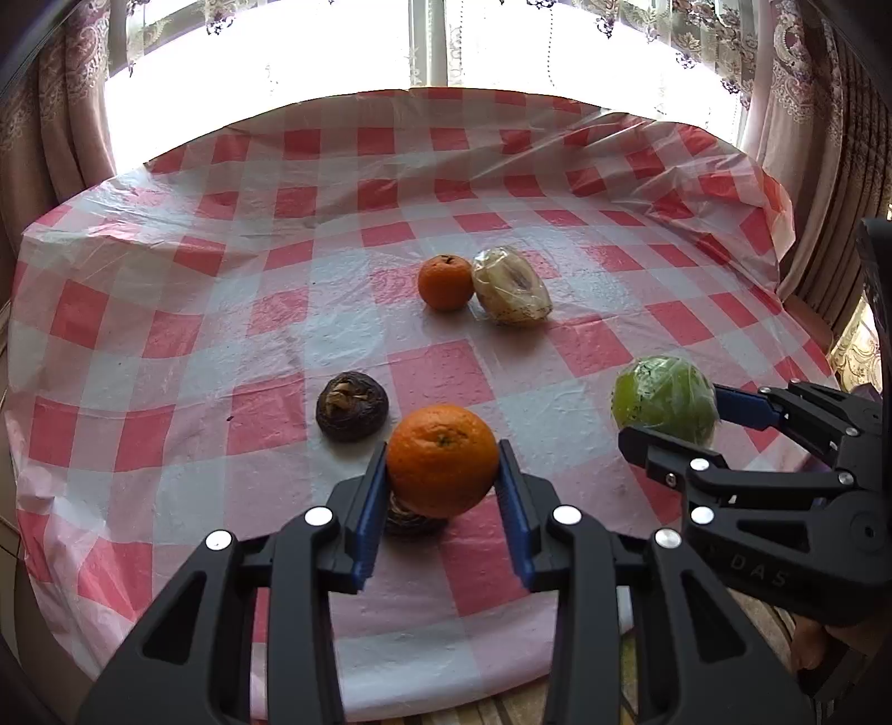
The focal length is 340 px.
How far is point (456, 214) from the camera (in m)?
0.400
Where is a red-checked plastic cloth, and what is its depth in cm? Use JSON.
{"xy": [190, 303], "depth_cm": 27.3}
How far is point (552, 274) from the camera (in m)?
0.301
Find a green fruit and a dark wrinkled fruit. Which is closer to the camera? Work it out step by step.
Green fruit: pixel (664, 394), depth ≈ 13.0 cm
Dark wrinkled fruit: pixel (351, 406), depth ≈ 17.6 cm
Comparison: 13.0 < 17.6
Closer to the camera: green fruit
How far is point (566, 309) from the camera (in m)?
0.263
